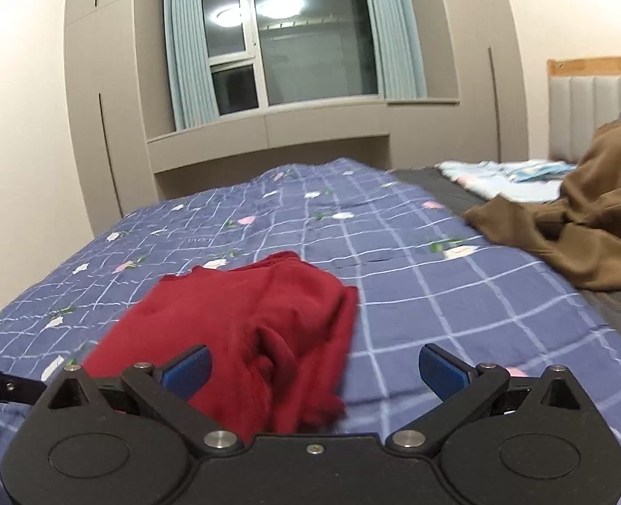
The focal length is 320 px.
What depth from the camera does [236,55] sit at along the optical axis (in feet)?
6.649

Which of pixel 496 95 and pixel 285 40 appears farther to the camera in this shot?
pixel 285 40

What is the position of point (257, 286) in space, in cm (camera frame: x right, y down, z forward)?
(-4.8, 3.0, 28.4)

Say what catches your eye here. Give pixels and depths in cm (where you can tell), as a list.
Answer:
- grey padded headboard (600, 115)
- window (312, 50)
- brown garment (591, 231): 33.5 cm
- light blue-white cloth (505, 179): 86.8 cm

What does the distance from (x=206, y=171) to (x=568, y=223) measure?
1818 mm

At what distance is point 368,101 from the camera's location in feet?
5.367

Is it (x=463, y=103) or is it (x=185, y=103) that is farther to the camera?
(x=185, y=103)

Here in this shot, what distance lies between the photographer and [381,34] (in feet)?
6.093

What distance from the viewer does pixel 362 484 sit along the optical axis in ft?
0.138

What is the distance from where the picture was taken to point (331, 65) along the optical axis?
87.54 inches

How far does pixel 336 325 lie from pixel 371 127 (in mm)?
1654

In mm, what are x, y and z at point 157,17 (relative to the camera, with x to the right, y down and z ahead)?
(-1091, -1687, 1632)

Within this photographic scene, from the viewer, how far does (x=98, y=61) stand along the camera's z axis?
54.61 inches

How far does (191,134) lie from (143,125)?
1.028 ft

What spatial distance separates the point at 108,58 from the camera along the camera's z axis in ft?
4.567

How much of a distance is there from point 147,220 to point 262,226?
0.540 meters

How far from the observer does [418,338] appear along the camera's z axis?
0.246 m

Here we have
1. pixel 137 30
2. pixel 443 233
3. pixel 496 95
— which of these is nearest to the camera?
pixel 443 233
